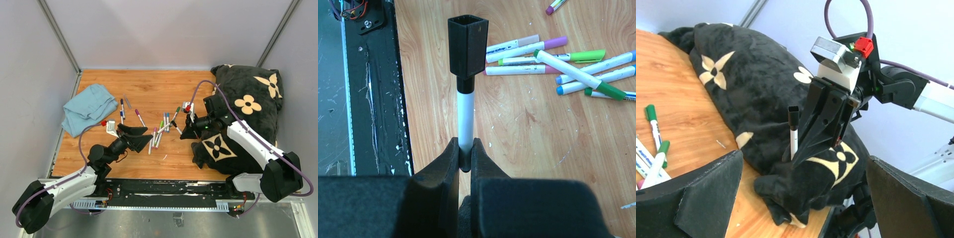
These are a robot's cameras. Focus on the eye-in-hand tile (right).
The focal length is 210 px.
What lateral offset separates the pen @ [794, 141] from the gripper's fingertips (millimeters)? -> 15 left
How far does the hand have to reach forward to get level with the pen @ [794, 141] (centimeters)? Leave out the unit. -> 8.8
